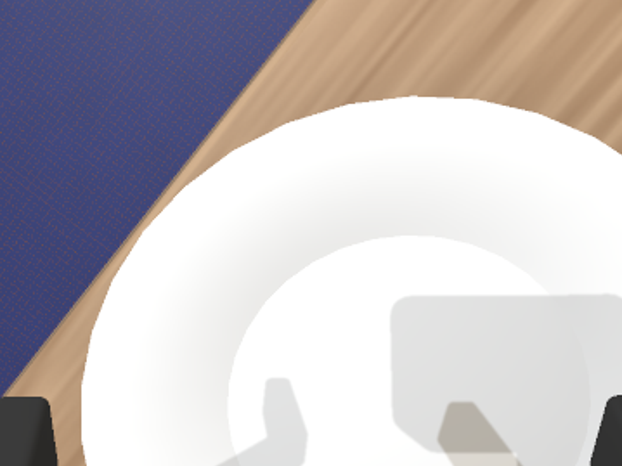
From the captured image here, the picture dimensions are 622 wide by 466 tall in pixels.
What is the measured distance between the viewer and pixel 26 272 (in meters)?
1.021

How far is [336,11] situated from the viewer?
0.741 ft

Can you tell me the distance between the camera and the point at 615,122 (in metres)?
0.235

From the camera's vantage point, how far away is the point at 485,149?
0.729ft

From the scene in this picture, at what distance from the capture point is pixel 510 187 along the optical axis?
22.7 centimetres

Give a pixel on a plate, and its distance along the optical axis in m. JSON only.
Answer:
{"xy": [404, 364], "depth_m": 0.247}

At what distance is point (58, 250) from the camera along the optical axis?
1015 mm

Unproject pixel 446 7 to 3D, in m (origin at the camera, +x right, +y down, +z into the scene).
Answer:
(0.034, -0.056, 0.227)

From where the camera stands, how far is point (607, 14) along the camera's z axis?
0.228 m

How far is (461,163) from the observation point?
0.736 ft
